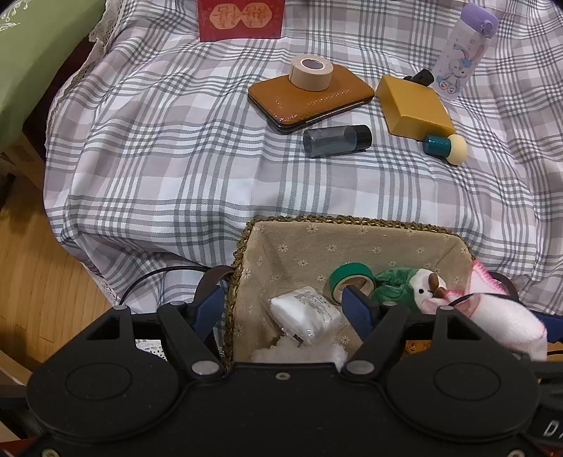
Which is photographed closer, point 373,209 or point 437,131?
point 373,209

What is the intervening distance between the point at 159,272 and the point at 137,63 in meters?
0.33

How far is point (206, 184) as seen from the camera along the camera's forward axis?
9.13 inches

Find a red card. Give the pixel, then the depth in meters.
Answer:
(241, 19), 0.319 meters

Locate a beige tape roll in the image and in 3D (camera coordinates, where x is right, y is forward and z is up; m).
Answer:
(311, 71), at (0.030, 0.249, 0.172)

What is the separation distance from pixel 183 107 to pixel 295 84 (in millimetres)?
134

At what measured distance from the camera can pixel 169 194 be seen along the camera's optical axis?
0.759ft

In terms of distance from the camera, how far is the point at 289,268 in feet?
0.86

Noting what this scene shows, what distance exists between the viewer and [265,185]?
23.4 centimetres

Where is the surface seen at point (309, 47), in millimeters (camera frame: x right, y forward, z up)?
(42, 357, 301)

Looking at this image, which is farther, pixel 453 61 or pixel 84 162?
pixel 453 61

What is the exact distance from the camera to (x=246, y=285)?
0.20 meters

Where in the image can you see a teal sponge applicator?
(445,146)

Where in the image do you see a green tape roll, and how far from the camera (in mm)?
[352, 277], 253 mm

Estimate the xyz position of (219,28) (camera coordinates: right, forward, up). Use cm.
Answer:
(-10.6, 32.6, 32.8)

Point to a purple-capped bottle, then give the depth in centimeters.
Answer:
(464, 52), 25.9 centimeters

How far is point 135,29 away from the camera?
0.919ft

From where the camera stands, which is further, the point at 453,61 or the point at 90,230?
the point at 453,61

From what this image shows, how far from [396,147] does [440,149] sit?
5.8 cm

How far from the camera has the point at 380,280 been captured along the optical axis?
25.7 cm

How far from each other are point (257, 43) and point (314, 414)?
0.46 meters

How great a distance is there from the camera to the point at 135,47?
289 millimetres

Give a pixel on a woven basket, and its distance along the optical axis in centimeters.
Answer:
[243, 246], 21.1 centimeters
